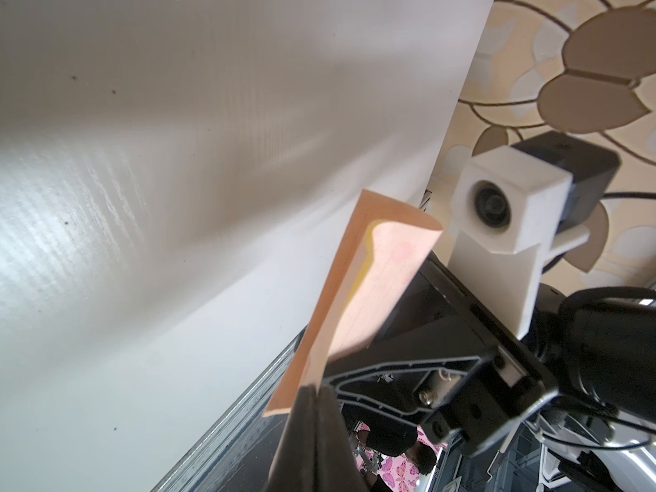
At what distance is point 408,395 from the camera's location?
162mm

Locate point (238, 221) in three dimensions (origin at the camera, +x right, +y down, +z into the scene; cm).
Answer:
(-5.6, -1.4, 16.7)

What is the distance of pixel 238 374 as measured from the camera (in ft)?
0.839

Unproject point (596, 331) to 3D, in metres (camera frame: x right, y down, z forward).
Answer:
(0.165, 0.049, 0.178)

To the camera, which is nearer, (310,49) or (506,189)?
(506,189)

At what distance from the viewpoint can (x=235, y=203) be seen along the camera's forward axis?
0.159 metres

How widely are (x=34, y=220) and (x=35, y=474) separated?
0.128 m

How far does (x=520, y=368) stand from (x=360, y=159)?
19.5cm

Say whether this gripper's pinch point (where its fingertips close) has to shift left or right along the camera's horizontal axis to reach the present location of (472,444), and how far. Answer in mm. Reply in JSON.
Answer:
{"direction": "right", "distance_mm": 81}

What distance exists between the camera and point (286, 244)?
224 mm

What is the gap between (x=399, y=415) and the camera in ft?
0.540

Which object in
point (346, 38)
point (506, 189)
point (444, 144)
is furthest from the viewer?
point (444, 144)

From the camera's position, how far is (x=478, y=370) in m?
0.154

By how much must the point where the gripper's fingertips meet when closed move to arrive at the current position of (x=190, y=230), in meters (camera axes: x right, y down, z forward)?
(-0.068, -0.058, 0.046)

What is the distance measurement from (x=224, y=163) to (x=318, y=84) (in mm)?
80

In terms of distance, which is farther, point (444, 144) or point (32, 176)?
point (444, 144)

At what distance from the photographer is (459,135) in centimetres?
56.1

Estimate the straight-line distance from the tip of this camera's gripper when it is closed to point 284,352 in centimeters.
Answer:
24.6

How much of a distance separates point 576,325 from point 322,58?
0.742ft

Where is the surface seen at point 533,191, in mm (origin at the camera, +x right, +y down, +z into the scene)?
(80, -20, 111)

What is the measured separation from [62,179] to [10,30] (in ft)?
0.129

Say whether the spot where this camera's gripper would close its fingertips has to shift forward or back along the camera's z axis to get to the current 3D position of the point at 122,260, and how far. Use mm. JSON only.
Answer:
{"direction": "forward", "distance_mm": 23}

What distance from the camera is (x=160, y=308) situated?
0.483 ft

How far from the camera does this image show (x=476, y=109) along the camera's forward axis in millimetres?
527

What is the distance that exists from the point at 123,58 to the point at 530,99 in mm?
592

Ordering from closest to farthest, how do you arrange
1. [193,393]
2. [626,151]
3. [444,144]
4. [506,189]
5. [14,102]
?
1. [14,102]
2. [506,189]
3. [193,393]
4. [626,151]
5. [444,144]

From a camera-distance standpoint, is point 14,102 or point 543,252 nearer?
point 14,102
